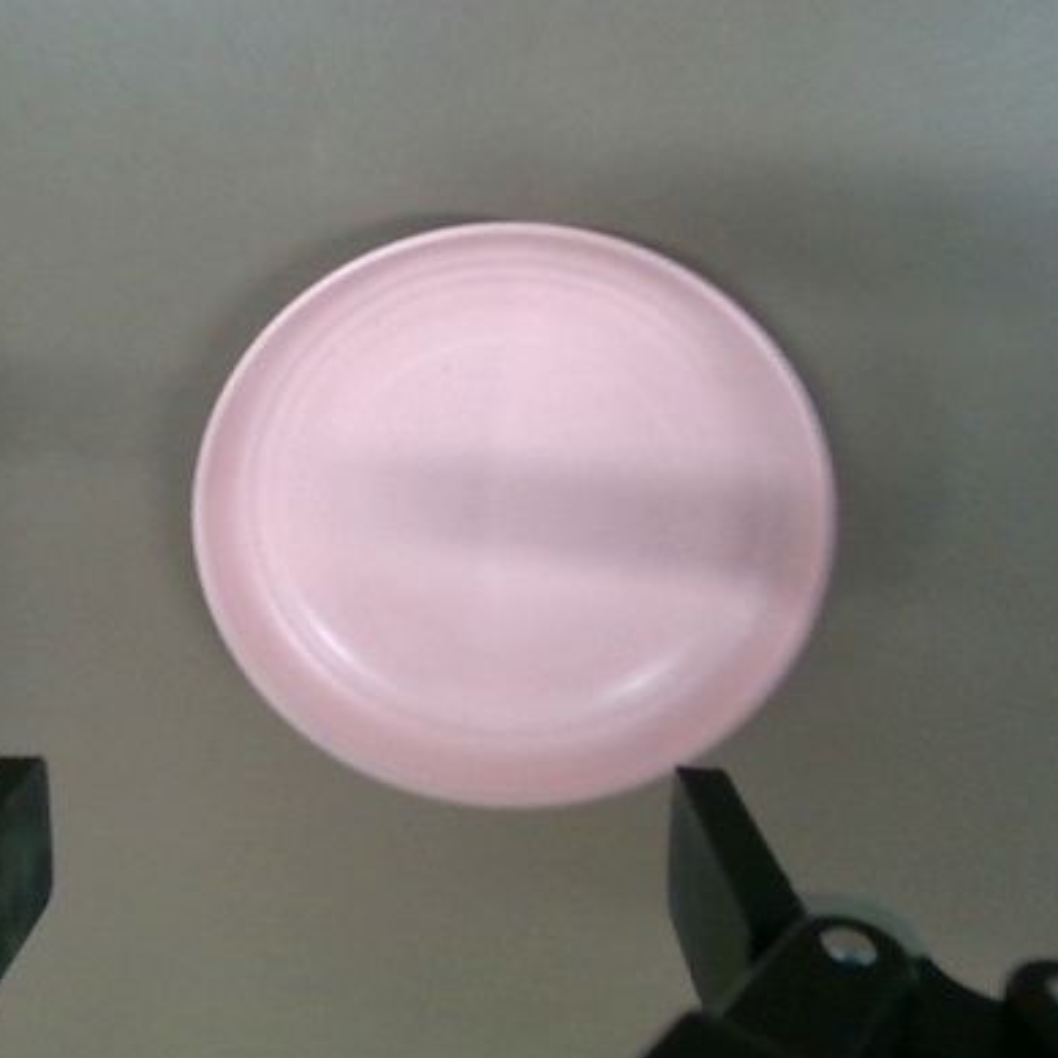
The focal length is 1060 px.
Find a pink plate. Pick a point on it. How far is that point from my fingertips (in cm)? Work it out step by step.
Where the fingertips would meet: pixel (361, 823), depth: about 16.4 cm
Pink plate: pixel (518, 496), depth: about 35.0 cm
Ahead = object depth - fingertip depth = 35.0 - 16.4 = 18.6 cm
Right of the fingertips: about 4.0 cm
Down from the fingertips: about -3.9 cm
Total distance = sqrt(ahead^2 + right^2 + down^2) = sqrt(18.6^2 + 4.0^2 + (-3.9)^2) = 19.4 cm
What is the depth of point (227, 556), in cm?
35.0
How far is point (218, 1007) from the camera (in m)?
0.432
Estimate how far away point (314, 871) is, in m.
0.407
